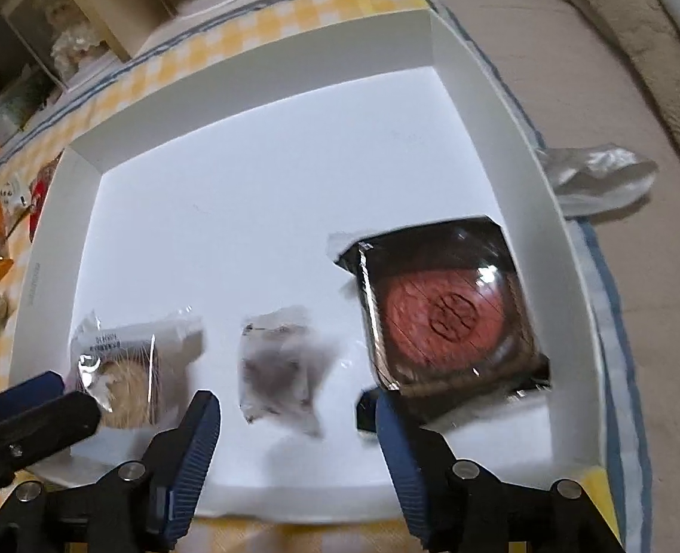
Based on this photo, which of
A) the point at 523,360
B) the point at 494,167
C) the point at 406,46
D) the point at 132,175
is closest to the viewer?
the point at 523,360

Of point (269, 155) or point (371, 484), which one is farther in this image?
point (269, 155)

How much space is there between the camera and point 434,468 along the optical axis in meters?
0.076

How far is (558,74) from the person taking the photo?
235mm

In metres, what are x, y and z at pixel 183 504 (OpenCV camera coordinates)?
(-0.033, 0.050, 0.064)

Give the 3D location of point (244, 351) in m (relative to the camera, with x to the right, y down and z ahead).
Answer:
(-0.047, 0.037, 0.176)

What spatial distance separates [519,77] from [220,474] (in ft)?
1.116

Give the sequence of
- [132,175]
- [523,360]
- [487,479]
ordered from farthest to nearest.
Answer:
[132,175] → [523,360] → [487,479]

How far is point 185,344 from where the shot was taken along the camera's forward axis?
7.53 inches

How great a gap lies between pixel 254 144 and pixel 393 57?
0.390 ft

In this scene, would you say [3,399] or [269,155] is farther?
[269,155]

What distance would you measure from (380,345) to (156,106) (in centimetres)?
24.7

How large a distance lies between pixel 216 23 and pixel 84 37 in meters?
0.249

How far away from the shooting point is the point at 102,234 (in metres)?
0.250

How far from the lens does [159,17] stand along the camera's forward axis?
0.420 meters

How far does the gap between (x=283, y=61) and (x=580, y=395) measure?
0.853ft

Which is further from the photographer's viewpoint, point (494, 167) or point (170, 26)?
point (170, 26)

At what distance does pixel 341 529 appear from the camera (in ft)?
0.436

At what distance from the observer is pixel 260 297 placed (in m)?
0.193

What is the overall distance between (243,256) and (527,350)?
156mm

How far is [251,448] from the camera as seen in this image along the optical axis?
16.1 cm

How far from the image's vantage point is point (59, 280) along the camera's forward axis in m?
0.223

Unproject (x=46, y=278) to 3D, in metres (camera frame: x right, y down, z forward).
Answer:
(-0.217, -0.003, 0.212)
